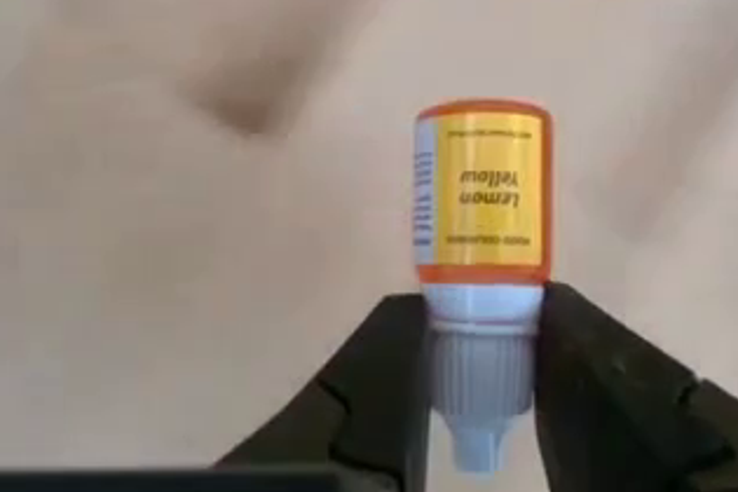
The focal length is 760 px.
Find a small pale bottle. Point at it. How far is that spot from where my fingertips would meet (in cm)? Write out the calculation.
Where the fingertips would meet: at (477, 314), depth ≈ 10.9 cm
Small pale bottle: at (481, 202), depth ≈ 9.3 cm
Ahead = object depth − fingertip depth = 9.3 − 10.9 = -1.6 cm
Right of the fingertips ≈ -0.1 cm
Down from the fingertips ≈ -1.6 cm
Straight-line distance = √(ahead² + right² + down²) = √((-1.6)² + (-0.1)² + (-1.6)²) = 2.3 cm
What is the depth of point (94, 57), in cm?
13.7
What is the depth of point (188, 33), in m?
0.143
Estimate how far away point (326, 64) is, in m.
0.153
